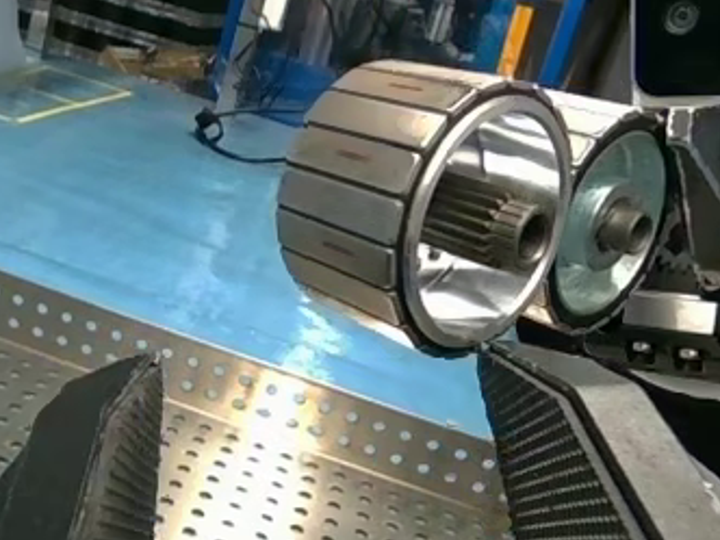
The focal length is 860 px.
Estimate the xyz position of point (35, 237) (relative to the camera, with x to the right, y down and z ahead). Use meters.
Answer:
(-0.238, -0.024, 0.611)

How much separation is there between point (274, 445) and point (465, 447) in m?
0.10

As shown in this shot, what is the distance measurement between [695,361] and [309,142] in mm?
130

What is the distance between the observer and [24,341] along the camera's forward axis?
1.496 ft

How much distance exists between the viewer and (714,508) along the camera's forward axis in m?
0.07

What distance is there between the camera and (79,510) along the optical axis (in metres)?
0.07

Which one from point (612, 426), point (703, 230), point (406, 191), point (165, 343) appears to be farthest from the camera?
point (165, 343)

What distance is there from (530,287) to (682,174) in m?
0.07

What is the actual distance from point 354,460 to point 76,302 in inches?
6.75

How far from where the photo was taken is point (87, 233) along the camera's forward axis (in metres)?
0.65

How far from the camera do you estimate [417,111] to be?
149 millimetres

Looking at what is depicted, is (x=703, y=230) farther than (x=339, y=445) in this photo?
No

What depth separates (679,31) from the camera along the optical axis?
0.689 feet

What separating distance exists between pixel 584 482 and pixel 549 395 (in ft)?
0.04

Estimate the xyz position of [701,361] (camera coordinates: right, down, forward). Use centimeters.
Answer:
(8.7, 2.3, 23.4)

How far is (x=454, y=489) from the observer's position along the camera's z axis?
18.15 inches

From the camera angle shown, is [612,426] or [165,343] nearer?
[612,426]

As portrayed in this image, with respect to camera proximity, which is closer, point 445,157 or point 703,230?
point 445,157

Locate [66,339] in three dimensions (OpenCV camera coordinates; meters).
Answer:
(-0.160, 0.038, 0.456)

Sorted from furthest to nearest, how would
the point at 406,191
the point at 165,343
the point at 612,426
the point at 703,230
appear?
1. the point at 165,343
2. the point at 703,230
3. the point at 406,191
4. the point at 612,426

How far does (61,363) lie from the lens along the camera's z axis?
1.499 feet

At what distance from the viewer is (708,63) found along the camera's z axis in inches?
8.22

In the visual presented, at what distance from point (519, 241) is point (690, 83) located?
8.0 centimetres
